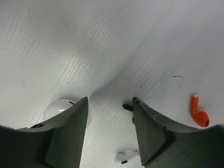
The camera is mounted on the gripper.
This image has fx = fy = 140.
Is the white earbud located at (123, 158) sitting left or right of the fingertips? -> My answer: right.
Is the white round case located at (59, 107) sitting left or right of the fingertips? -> My answer: left.
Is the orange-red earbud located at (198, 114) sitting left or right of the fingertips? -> My answer: right.
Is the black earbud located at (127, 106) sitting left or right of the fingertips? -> My answer: right.
